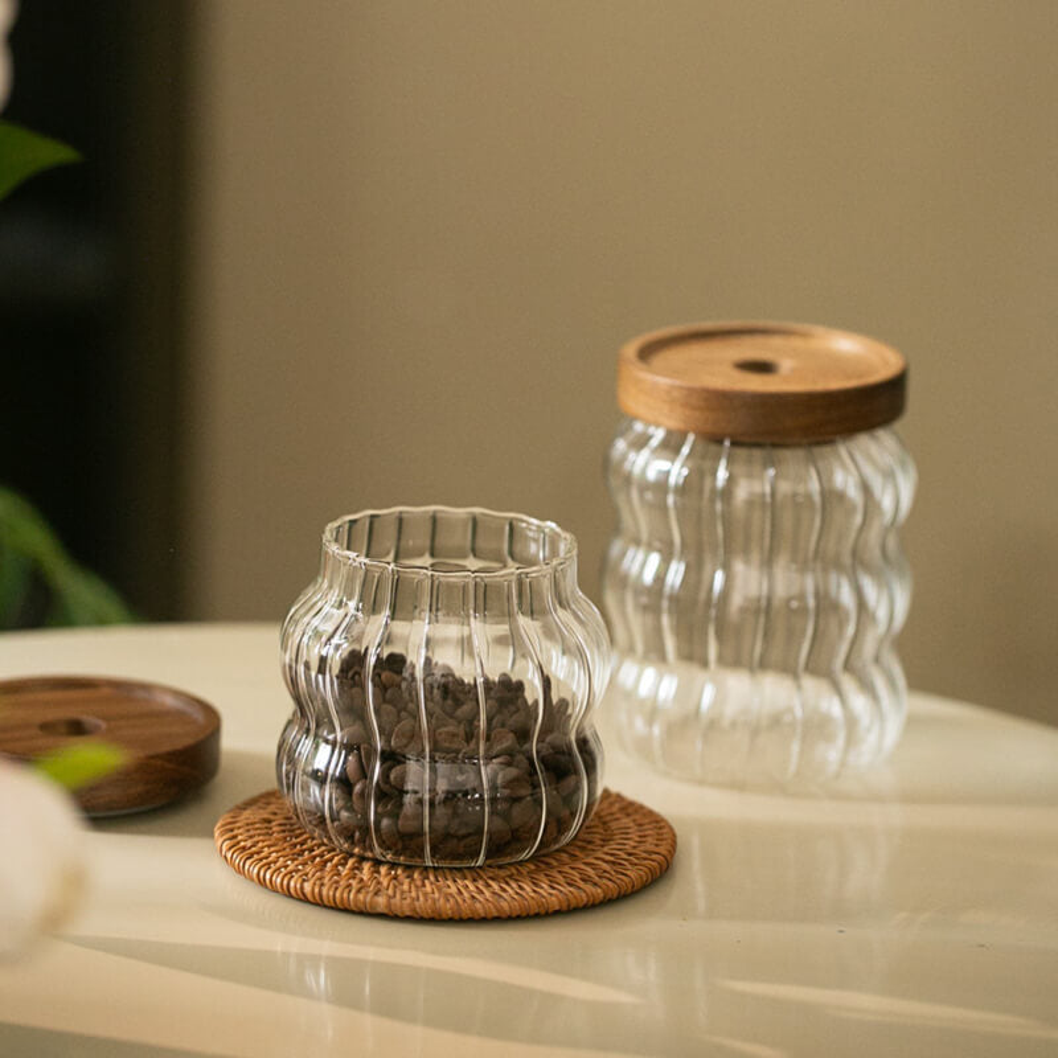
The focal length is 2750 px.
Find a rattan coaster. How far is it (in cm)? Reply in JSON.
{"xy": [447, 893], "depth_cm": 79.8}
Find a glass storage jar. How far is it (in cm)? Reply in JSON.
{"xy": [758, 553], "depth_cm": 94.2}
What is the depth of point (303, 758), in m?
0.825
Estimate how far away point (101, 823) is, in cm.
86.1
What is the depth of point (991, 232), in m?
1.235
